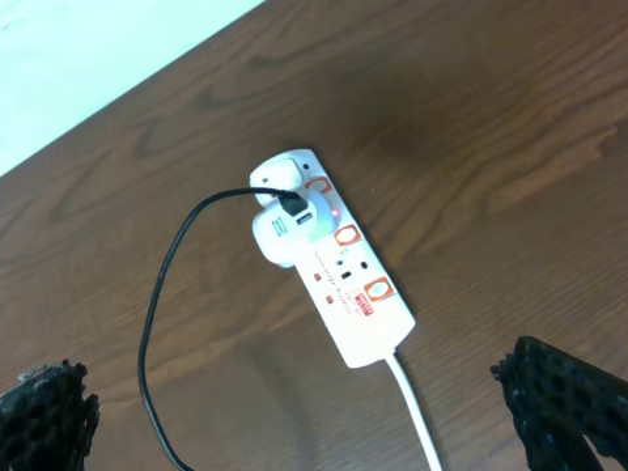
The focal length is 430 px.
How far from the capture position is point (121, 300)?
0.435m

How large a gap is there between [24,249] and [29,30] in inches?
9.75

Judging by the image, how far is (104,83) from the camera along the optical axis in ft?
1.591

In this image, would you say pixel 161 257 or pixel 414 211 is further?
pixel 161 257

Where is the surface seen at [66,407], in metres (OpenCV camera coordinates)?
(-0.054, 0.037, 0.087)

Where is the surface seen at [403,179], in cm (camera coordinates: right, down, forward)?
(8.2, -5.2, 40.1)

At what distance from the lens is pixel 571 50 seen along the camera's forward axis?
39.9cm

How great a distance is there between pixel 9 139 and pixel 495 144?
54.5 cm

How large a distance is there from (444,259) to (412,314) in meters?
0.054

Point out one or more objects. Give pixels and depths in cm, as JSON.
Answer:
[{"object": "white adapter", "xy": [283, 228], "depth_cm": 35.1}, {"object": "socket", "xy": [342, 280], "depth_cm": 36.3}]

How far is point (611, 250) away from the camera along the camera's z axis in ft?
1.144

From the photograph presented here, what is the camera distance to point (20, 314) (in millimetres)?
461

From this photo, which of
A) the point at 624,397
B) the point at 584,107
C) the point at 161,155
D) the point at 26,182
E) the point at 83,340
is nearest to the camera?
the point at 624,397

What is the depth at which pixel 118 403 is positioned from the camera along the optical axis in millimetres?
406

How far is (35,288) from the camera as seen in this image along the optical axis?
46.5 cm

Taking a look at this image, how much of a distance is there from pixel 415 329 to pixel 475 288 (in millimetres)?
60

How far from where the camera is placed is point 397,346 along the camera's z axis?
1.193 feet

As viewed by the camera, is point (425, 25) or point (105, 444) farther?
point (425, 25)
